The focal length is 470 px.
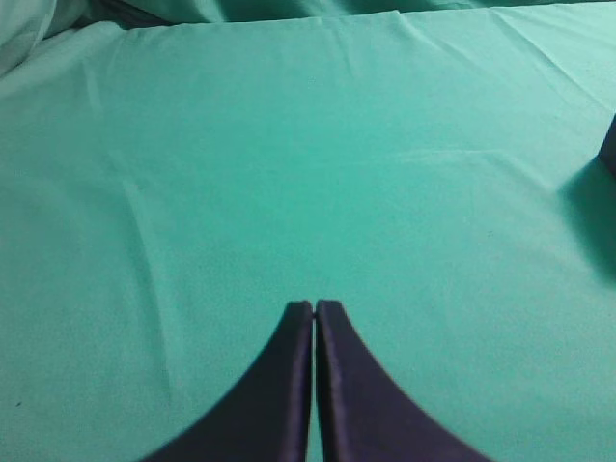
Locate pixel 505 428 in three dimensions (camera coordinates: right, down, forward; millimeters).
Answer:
(94, 94, 232)

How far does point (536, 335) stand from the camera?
0.880 feet

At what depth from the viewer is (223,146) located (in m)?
0.414

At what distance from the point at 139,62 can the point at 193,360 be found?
1.295ft

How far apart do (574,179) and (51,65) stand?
53.1 centimetres

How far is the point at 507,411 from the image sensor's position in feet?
0.782

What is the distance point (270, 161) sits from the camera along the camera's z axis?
39.5 centimetres

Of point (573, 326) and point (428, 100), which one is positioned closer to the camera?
point (573, 326)

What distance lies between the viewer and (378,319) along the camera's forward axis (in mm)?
280

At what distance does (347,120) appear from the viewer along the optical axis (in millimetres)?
434

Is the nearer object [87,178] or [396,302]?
[396,302]

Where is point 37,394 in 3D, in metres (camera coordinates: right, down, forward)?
(-0.145, 0.088, 0.260)

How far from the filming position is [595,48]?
0.524 m

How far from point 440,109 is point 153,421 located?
1.150 ft

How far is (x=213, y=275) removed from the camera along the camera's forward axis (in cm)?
31.2

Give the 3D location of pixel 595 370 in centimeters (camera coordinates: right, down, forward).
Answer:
(14.9, 7.2, 25.2)

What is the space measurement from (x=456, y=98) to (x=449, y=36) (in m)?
0.138

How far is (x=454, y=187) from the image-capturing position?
362mm

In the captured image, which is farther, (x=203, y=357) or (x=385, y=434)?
(x=203, y=357)

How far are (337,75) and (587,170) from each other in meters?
0.252

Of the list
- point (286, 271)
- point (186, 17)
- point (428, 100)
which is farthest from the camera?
point (186, 17)

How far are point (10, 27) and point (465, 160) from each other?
1.573 feet

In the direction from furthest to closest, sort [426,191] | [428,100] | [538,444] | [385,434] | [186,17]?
[186,17]
[428,100]
[426,191]
[538,444]
[385,434]
